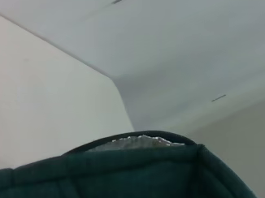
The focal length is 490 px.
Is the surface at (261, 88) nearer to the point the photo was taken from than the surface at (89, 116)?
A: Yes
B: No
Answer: B
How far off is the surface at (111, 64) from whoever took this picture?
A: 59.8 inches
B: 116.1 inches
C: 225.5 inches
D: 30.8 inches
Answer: D
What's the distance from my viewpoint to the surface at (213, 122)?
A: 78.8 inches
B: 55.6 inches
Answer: B
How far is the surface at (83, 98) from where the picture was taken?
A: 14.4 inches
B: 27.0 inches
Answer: B
